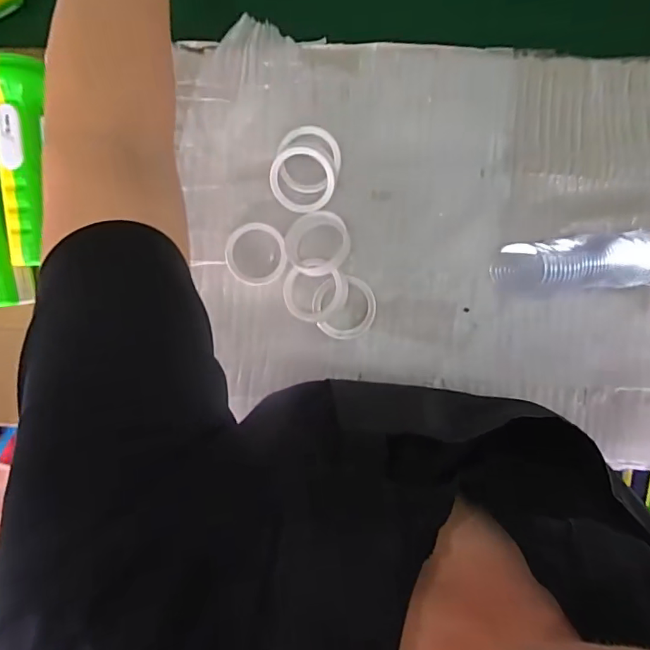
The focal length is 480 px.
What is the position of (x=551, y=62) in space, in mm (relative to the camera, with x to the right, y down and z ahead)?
(183, -212, 386)

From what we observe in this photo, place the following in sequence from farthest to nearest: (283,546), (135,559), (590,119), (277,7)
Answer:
(277,7) → (590,119) → (283,546) → (135,559)

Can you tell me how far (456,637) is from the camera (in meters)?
0.187

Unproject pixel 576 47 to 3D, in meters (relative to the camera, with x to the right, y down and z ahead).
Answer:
(0.333, -0.368, 0.632)

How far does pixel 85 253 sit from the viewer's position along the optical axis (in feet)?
0.783

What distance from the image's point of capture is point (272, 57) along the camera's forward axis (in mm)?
395

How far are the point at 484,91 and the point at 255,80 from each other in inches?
7.43

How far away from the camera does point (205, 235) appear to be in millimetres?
417

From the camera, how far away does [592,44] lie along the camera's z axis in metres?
0.617

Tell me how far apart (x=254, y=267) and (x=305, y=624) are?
0.292 m

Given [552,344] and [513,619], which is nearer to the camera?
[513,619]

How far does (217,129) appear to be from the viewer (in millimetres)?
408

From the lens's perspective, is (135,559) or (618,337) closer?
(135,559)

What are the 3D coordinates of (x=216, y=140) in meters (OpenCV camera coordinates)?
(-0.093, -0.158, 0.409)

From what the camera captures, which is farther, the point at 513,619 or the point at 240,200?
the point at 240,200

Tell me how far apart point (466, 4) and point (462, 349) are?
58.7cm

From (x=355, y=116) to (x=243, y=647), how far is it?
375 mm

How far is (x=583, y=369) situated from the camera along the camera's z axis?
0.409m

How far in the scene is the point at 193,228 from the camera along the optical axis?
1.370 feet

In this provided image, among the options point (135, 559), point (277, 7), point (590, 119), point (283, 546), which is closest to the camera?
point (135, 559)

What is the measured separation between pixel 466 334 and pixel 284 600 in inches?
11.41

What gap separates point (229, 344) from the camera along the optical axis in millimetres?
419

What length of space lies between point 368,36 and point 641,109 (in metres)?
0.537
